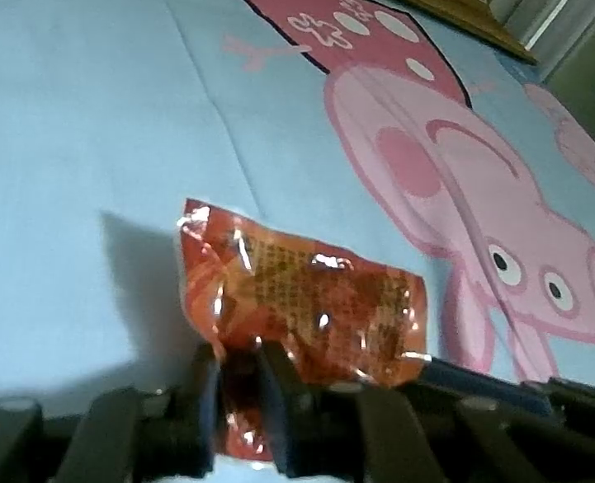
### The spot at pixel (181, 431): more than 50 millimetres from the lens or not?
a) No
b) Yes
b)

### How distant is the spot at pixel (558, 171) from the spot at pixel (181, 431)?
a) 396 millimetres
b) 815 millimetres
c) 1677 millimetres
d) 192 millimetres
a)

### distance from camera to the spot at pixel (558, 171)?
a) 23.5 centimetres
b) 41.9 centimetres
b)

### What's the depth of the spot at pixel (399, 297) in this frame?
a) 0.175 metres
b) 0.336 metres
a)

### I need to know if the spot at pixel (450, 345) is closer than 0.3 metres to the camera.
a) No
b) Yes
b)

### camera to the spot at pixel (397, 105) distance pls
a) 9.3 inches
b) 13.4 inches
b)

